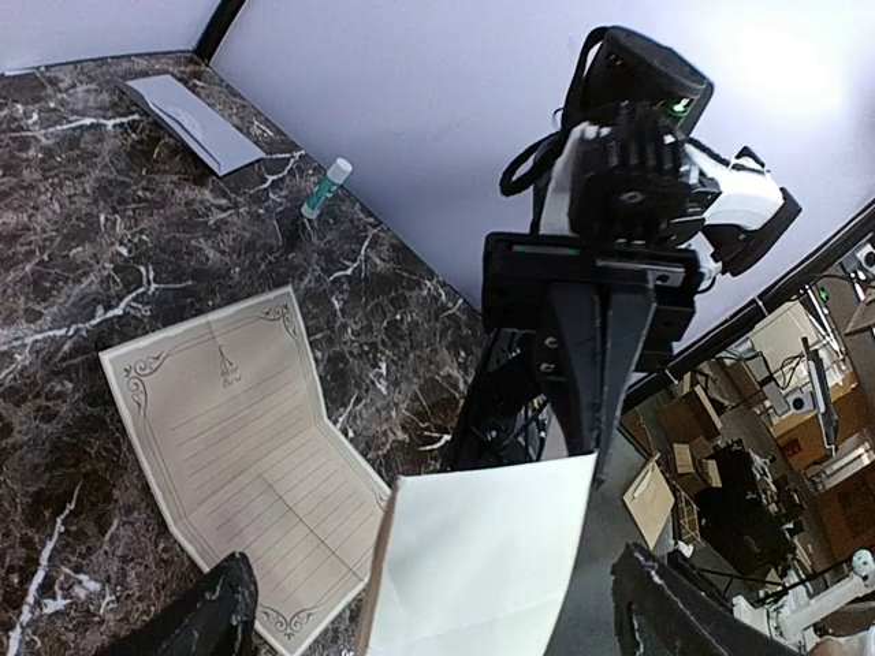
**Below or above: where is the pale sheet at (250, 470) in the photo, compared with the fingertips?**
Above.

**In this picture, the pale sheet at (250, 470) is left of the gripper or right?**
Left.

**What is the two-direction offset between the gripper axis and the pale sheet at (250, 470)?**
Left: 14.1 centimeters and down: 15.1 centimeters.

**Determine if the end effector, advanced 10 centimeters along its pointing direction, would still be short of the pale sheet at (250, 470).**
Yep.

